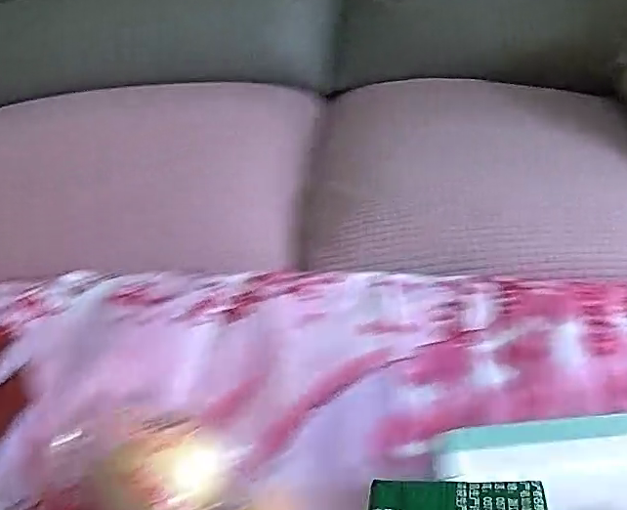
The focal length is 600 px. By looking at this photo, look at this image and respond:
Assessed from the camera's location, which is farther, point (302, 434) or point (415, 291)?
point (415, 291)

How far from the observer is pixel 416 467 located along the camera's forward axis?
0.868 feet

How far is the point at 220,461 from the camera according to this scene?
9.33 inches

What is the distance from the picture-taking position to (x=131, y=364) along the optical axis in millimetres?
325

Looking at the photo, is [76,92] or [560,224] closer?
[560,224]

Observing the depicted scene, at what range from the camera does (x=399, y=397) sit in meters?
0.30

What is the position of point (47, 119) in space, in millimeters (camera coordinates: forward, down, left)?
(787, -209, 382)

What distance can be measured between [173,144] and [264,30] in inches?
13.38

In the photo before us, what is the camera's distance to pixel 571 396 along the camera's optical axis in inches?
11.59

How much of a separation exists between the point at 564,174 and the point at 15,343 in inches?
19.25

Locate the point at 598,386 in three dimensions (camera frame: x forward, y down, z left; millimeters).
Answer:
(300, 69, -157)

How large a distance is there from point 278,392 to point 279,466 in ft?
0.16

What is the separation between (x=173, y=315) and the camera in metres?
0.36

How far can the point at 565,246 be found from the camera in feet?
1.46

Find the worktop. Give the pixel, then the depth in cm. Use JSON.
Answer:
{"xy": [261, 365], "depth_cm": 32.7}

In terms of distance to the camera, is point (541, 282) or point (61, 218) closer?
point (541, 282)

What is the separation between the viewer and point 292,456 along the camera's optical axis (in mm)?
274

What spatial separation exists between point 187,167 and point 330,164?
0.15 m
